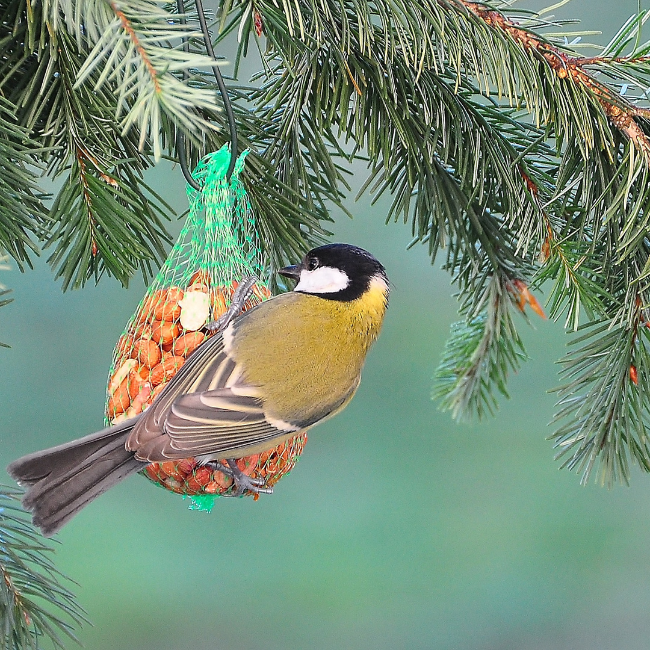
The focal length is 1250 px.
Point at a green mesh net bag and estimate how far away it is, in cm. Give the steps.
Position in the image: (188, 319)
Edge pixels: (177, 493), (212, 153)
Apparent size = √((212 − 177)² + (493 − 153)²) = 342 px
Physical size ≈ 12.0 cm
Distance from the camera = focal length × physical size ÷ apparent size = 1250 × 12.0 ÷ 342 = 43.9 cm
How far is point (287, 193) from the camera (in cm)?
41.4
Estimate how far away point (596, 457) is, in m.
0.423
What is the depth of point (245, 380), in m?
0.423
